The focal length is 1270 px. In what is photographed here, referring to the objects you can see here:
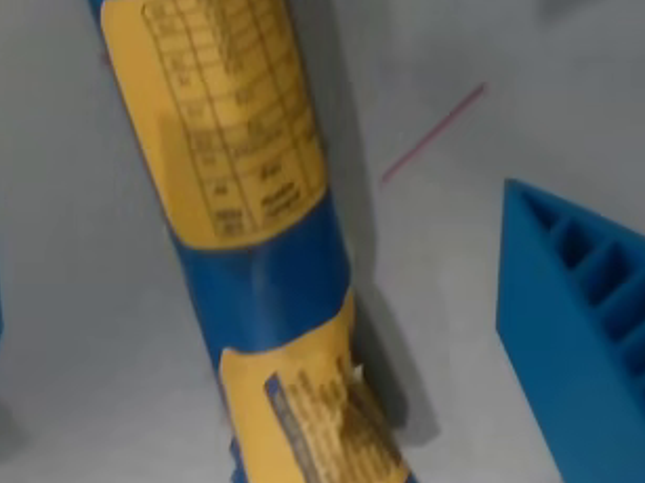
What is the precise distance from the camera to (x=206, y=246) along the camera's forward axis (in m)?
0.230

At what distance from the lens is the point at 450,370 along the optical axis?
278mm

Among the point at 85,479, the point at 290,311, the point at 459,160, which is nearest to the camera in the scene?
the point at 290,311

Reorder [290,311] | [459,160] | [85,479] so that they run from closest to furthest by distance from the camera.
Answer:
1. [290,311]
2. [459,160]
3. [85,479]

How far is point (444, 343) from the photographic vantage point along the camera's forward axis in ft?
0.902

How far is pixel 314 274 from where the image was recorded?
9.21 inches

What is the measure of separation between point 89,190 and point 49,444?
0.061 meters

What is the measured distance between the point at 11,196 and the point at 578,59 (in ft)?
0.381

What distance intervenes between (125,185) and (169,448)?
2.48 inches

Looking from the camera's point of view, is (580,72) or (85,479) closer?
(580,72)

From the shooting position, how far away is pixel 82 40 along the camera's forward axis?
0.243 m

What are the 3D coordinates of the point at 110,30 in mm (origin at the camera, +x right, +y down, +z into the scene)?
(-37, -37, 218)

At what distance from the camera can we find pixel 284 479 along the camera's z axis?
9.87 inches

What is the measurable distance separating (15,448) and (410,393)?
8.8cm

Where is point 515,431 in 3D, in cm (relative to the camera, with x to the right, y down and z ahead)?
(4.2, 4.2, 28.4)

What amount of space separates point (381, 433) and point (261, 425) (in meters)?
0.028

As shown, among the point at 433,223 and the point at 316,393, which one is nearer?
the point at 316,393

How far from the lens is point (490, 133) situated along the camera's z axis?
0.839 feet

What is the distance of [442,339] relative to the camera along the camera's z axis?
274mm

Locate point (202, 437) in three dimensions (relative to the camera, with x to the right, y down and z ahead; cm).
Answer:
(-2.6, 4.3, 28.1)

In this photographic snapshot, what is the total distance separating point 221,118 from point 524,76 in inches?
2.66

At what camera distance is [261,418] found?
0.802ft

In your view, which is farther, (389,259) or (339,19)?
(389,259)
